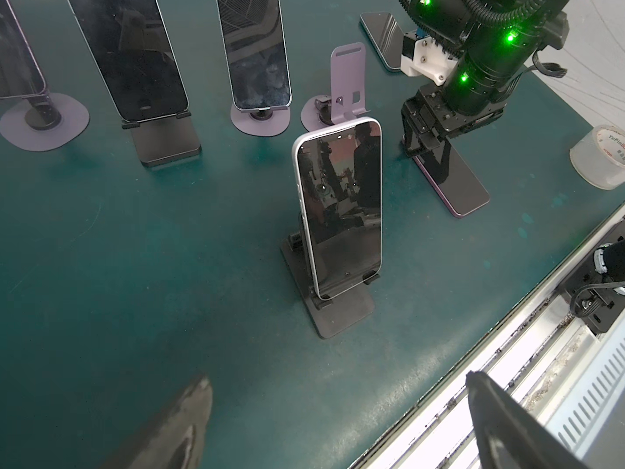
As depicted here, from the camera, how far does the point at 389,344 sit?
12.54 inches

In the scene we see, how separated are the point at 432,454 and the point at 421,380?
0.060 m

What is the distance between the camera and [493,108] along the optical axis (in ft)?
1.114

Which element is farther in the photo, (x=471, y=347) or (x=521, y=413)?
(x=471, y=347)

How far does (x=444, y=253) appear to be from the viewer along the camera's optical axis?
0.371 metres

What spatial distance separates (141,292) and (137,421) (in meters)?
0.107

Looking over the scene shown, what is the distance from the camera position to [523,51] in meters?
0.245

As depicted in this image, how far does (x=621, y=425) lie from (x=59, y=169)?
0.686 meters

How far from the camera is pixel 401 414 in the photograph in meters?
0.293

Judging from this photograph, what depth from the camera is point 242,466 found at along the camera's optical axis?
26.5cm

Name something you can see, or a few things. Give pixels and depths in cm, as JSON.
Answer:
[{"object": "white-rimmed phone", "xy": [341, 208], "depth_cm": 23.3}, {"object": "black folding stand", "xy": [341, 312], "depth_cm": 32.1}]

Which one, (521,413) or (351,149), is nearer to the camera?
(521,413)

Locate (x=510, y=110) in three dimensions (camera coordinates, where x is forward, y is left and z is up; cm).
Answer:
(50.8, -36.7, 21.4)

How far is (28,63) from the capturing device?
31.3 centimetres

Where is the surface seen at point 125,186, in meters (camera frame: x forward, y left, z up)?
(0.358, 0.213, 0.053)

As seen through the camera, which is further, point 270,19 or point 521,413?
point 270,19

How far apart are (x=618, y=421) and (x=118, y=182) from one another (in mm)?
621

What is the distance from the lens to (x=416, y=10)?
273 millimetres
